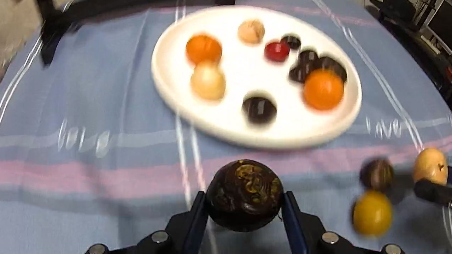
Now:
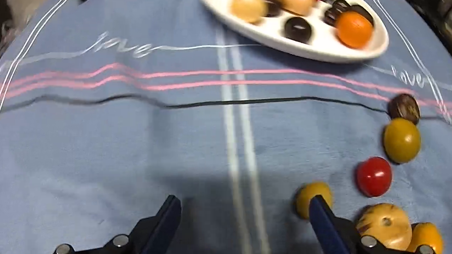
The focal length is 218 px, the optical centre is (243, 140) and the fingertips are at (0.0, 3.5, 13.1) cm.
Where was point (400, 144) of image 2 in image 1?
[369, 224]
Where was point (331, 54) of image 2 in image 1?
[297, 139]
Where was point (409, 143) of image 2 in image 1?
[379, 223]
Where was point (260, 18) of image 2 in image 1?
[220, 93]
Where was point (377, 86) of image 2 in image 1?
[349, 152]
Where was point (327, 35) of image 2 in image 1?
[294, 101]
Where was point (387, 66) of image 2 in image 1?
[361, 119]
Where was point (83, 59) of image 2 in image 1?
[49, 151]
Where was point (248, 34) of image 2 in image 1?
[204, 127]
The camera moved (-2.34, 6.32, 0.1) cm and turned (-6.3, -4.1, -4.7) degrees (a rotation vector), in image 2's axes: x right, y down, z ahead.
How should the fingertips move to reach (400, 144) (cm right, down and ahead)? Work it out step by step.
In image 1: (369, 224)
Lens distortion: too large to triangulate
Depth by eye ≈ 15.5 cm
Right of the camera ≈ 13.8 cm
Down from the camera ≈ 0.3 cm
From the fingertips = (right, down, depth) − fingertips = (13.8, 0.3, 15.5) − (0.0, 3.5, 13.1) = (13.8, -3.2, 2.4) cm
Between the fingers? no
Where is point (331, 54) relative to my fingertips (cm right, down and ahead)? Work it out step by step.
In image 1: (297, 139)
Lens distortion: too large to triangulate
Depth by eye ≈ 17.3 cm
Right of the camera ≈ 7.9 cm
Down from the camera ≈ -7.7 cm
From the fingertips = (right, down, depth) − fingertips = (7.9, -7.7, 17.3) − (0.0, 3.5, 13.1) = (7.9, -11.2, 4.2) cm
Between the fingers? no
